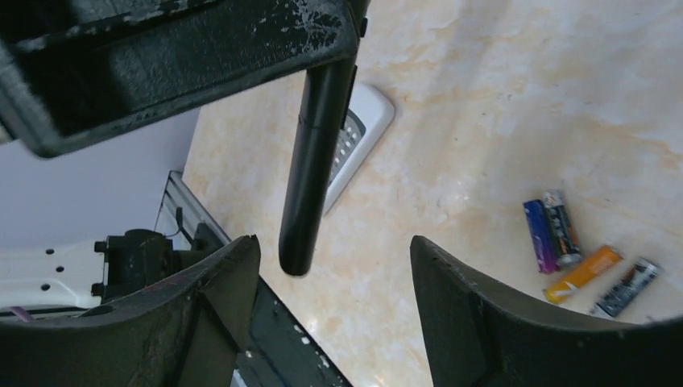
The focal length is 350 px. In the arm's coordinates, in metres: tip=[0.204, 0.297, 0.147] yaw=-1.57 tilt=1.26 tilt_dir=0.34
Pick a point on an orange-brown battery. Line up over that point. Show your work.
Orange-brown battery: pixel (606, 258)
Going straight down, the gripper lands at: (332, 243)
Gap right in the picture ≈ 0.075 m
Gap up in the picture ≈ -0.003 m
Picture right, in the arm's axes = (cos(yaw), sin(yaw)) = (cos(-1.57), sin(-1.57)) = (0.001, -1.000)
Picture up, in the arm's axes = (-sin(yaw), cos(yaw)) = (1.000, 0.001)
Move = gap right × picture right + gap up × picture up = 0.075 × (0.001, -1.000) + (-0.003) × (1.000, 0.001) = (-0.003, -0.075) m
New position = tip + move = (0.204, 0.297) + (-0.003, -0.075) = (0.201, 0.222) m
Length of the move = √((-0.003)² + (-0.075)²) = 0.075 m
Lined up to begin with (within 0.02 m)? 0.075 ≥ 0.02, so no
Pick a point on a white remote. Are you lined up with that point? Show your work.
White remote: pixel (370, 108)
Going straight down, the gripper lands at: (332, 243)
Gap right in the picture ≈ -0.072 m (measured parallel to the ground, though from here the point appears right of the landing spot)
Gap up in the picture ≈ 0.133 m
Picture right, in the arm's axes = (cos(yaw), sin(yaw)) = (cos(-1.57), sin(-1.57)) = (0.001, -1.000)
Picture up, in the arm's axes = (-sin(yaw), cos(yaw)) = (1.000, 0.001)
Move = gap right × picture right + gap up × picture up = -0.072 × (0.001, -1.000) + 0.133 × (1.000, 0.001) = (0.133, 0.072) m
New position = tip + move = (0.204, 0.297) + (0.133, 0.072) = (0.337, 0.369) m
Length of the move = √(0.133² + 0.072²) = 0.151 m
Lined up (within 0.02 m)? 0.151 ≥ 0.02, so no
